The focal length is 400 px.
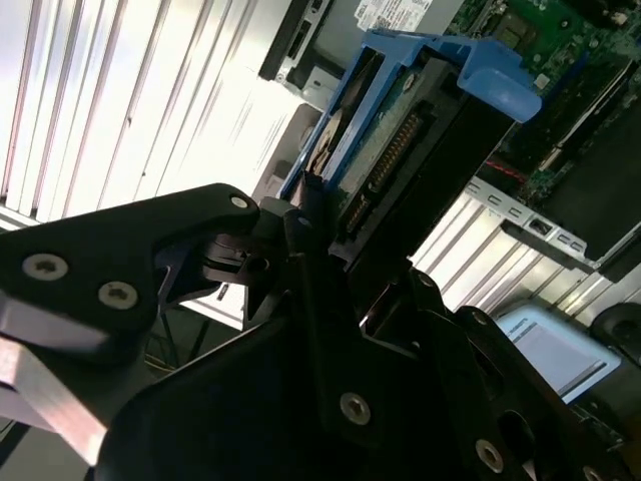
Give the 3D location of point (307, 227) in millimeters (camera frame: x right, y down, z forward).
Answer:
(-3, -3, 116)

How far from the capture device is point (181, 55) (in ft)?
1.443

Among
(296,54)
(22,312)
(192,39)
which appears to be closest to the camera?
(22,312)

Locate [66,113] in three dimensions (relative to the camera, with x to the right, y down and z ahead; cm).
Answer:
(-30.5, -15.1, 47.5)

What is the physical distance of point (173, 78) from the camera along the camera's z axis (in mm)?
452

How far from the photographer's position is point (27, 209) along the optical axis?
540 millimetres

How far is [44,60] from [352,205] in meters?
0.496

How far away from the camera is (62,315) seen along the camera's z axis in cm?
6.1

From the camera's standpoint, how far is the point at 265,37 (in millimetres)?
428

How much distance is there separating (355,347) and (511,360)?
5.4 centimetres

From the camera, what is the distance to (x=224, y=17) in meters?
0.421

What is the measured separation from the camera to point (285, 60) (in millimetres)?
282

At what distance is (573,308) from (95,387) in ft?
2.236

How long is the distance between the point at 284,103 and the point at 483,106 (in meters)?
0.391

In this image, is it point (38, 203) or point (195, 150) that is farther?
point (38, 203)

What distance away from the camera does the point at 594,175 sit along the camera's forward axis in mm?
431

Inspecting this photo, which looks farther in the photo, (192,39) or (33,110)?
(33,110)

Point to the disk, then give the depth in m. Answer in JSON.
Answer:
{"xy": [420, 130], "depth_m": 0.108}
